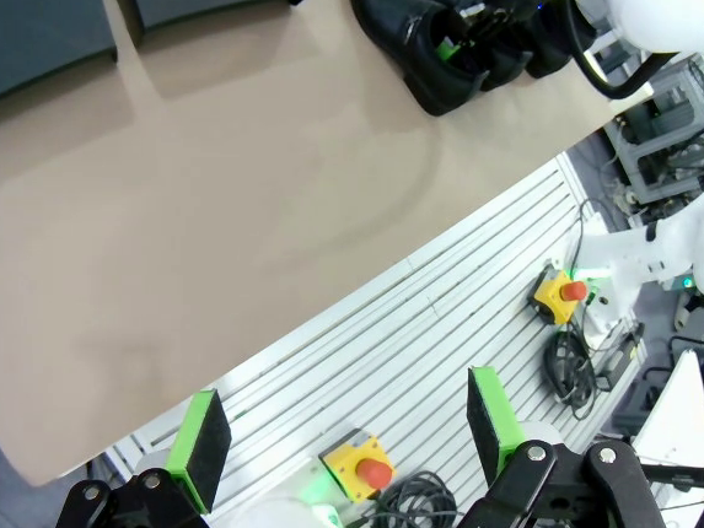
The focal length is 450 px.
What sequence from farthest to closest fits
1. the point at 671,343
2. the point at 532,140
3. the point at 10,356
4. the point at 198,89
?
1. the point at 671,343
2. the point at 532,140
3. the point at 198,89
4. the point at 10,356

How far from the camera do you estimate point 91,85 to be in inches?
16.18

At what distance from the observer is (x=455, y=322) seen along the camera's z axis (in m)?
0.736

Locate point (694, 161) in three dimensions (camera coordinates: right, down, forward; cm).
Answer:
(193.4, -57.2, 194.8)

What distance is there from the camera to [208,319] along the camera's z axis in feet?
1.437

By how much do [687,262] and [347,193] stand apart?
627 mm

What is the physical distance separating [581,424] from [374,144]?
735 mm

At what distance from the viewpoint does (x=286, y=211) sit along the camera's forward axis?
0.492 meters

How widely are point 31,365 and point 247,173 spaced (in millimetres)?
309

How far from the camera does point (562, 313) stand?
2.539 ft

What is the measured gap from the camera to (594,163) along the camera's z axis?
91.16 inches

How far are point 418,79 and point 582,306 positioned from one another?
1.931 feet

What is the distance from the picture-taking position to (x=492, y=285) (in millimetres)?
782

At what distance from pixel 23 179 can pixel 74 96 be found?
0.355ft

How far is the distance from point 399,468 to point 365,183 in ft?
1.448

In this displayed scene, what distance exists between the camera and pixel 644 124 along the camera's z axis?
2.149 m

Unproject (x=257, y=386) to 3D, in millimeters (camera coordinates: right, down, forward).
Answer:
(-128, 167, 585)

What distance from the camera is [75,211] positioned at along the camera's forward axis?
0.393 m

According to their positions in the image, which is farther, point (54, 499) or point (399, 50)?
point (54, 499)

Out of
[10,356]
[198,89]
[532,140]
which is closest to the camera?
[10,356]

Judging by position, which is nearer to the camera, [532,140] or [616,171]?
[532,140]

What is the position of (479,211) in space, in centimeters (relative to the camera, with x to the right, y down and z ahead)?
(23.3, -9.5, 79.1)

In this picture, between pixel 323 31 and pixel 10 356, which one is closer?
pixel 10 356
